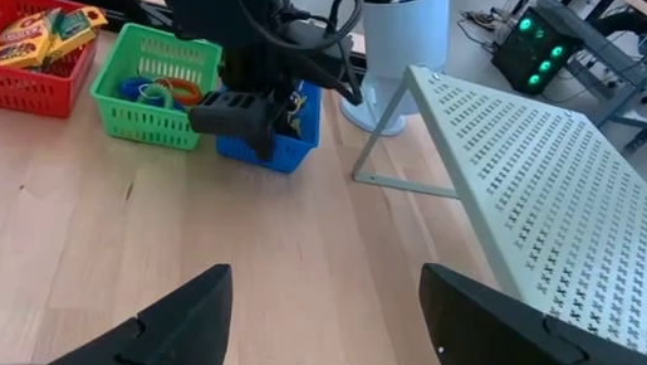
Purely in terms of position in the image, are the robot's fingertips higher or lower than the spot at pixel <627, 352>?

Higher

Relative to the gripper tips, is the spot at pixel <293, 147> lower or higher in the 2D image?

Higher

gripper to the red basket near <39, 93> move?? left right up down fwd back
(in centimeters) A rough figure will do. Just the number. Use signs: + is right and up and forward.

(-26, 3, 31)

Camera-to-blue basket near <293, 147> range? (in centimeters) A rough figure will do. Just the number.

44

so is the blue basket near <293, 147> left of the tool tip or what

Yes

